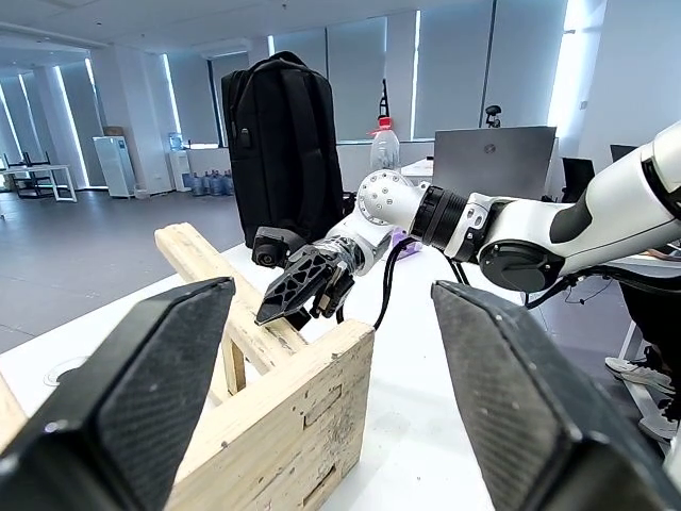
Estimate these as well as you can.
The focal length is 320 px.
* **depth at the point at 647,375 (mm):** 1119
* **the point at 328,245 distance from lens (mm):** 320
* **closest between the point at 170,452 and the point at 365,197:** point at 170,452
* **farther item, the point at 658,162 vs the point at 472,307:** point at 658,162
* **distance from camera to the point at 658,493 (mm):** 64
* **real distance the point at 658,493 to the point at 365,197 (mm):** 306
